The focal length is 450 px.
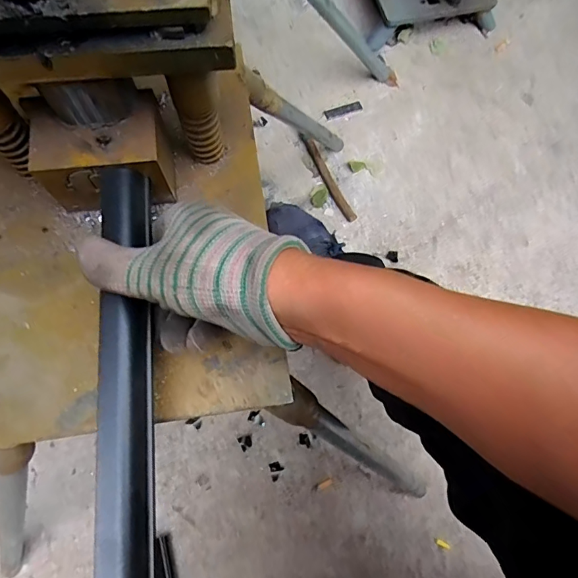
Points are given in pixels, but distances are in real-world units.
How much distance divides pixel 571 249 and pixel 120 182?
2.551 ft

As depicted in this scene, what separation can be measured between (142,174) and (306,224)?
0.419 meters

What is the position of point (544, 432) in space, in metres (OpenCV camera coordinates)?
(0.117, 0.066, 0.207)

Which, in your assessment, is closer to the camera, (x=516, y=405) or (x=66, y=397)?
(x=516, y=405)

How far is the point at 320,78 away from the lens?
878 millimetres

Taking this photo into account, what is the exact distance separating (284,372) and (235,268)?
122 mm

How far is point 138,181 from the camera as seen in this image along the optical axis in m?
0.313

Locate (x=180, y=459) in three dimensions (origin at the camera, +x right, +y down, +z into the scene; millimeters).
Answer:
(-162, 255, 673)

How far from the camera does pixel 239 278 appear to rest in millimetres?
228

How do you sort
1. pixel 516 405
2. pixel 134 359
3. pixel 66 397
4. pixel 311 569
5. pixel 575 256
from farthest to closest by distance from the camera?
pixel 575 256
pixel 311 569
pixel 66 397
pixel 134 359
pixel 516 405

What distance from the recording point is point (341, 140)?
32.62 inches

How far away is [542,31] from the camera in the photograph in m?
0.931

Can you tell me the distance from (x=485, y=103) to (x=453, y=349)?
81.3 centimetres

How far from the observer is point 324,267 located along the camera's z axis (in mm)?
229

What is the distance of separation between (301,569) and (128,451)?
492 millimetres

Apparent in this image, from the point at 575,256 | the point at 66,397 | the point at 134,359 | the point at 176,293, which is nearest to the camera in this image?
the point at 176,293

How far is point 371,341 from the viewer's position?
22.8cm

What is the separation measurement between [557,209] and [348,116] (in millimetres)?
413

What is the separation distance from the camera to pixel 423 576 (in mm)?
640

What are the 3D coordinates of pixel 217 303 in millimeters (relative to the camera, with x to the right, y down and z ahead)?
(-37, 8, 232)

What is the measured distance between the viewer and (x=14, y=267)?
13.21 inches

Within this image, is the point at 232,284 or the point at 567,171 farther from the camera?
the point at 567,171

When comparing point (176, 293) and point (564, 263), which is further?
point (564, 263)
